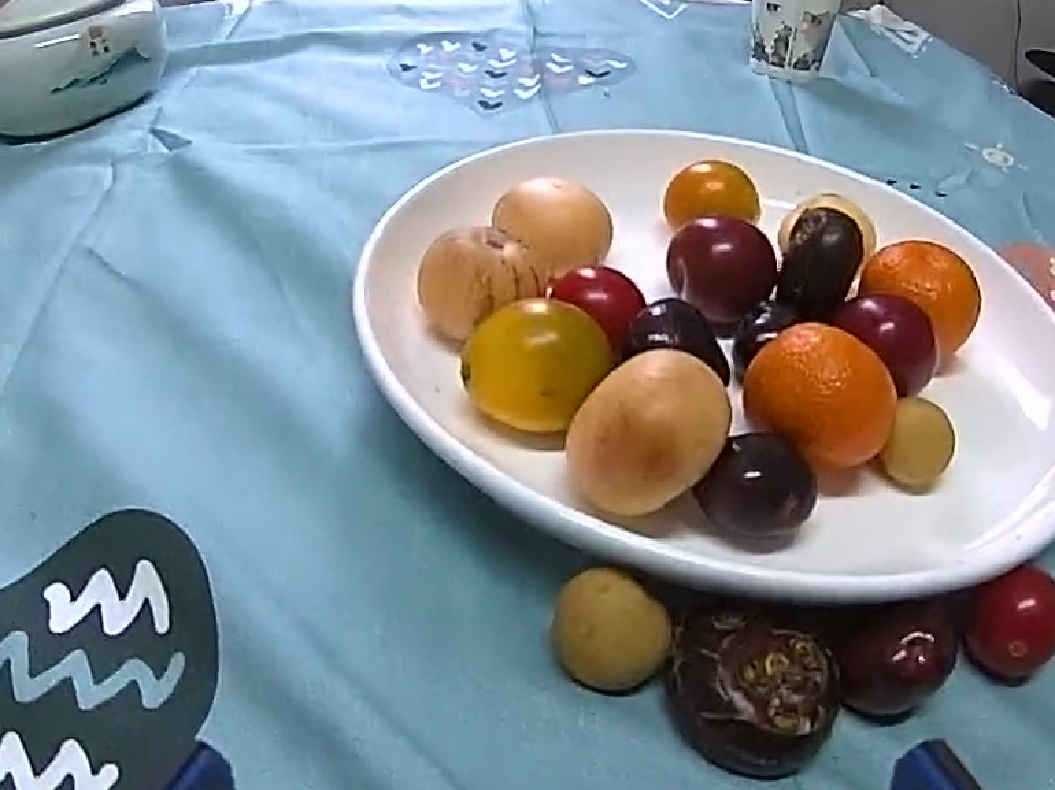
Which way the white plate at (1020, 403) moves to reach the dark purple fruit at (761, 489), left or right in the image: left.
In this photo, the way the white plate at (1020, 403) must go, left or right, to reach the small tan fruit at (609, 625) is left.
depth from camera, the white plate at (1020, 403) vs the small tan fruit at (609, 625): farther
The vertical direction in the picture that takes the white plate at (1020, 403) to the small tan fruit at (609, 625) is down.
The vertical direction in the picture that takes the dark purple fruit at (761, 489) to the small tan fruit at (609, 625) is down.
